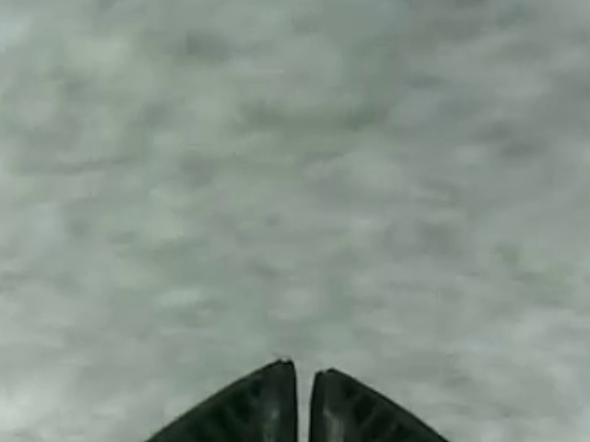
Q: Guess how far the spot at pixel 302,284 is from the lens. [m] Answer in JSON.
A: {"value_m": 0.191}
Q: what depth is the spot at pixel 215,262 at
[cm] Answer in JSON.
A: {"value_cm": 19.0}
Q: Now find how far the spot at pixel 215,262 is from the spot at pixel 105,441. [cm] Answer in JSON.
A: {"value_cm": 6.9}
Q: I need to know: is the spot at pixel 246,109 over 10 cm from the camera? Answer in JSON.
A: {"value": true}
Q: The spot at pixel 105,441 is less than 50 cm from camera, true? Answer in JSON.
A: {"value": true}
